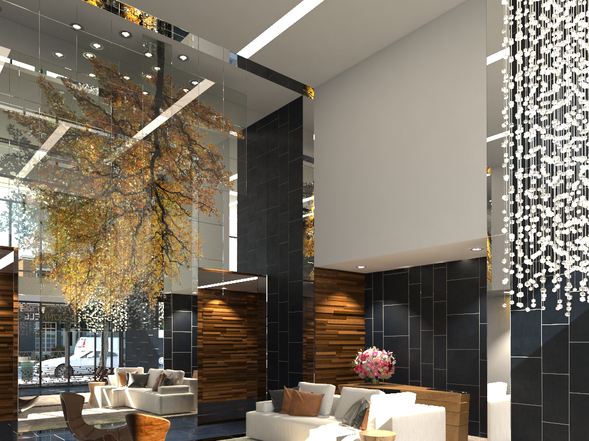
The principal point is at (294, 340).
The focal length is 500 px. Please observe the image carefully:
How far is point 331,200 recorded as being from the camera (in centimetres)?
836

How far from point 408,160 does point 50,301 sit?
5552 millimetres

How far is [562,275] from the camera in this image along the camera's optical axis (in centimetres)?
554

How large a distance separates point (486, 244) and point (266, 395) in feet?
16.3

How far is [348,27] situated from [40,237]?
511 cm

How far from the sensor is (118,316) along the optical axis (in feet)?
22.6

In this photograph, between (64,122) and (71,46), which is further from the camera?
(71,46)

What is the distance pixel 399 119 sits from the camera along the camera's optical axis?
23.9ft

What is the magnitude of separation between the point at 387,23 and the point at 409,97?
1.02 metres

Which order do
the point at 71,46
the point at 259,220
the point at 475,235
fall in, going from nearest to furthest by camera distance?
the point at 475,235 → the point at 71,46 → the point at 259,220

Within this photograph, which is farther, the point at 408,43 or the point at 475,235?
the point at 408,43

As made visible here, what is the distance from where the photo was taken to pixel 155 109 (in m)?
7.25

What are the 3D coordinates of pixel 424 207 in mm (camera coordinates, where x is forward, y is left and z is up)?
(6935, -1822, 1855)

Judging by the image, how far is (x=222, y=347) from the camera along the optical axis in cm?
1247

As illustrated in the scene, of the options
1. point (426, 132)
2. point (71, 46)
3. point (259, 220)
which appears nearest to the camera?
point (426, 132)

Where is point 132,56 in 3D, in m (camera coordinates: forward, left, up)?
(7.04, 2.30, 4.02)

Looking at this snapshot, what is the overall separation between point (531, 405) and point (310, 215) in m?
4.86

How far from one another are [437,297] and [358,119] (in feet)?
10.3

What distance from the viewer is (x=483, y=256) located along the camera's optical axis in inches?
301

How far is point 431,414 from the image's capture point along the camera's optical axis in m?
5.86

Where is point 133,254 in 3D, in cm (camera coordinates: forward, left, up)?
(702, 229, 120)

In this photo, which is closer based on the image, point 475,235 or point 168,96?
point 475,235

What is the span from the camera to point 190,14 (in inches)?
265
